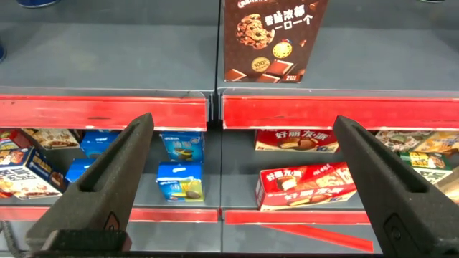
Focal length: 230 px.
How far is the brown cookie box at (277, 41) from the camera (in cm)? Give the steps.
Actual span: about 9.1 cm
Edges: (224, 41), (313, 41)
Apparent span = 313 - 224 = 89 px
Distance from the camera = focal length * actual span / apparent span = 230 * 9.1 / 89 = 23.5 cm
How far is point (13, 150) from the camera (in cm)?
49.8
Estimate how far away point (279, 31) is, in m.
0.230
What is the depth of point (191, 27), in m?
0.352
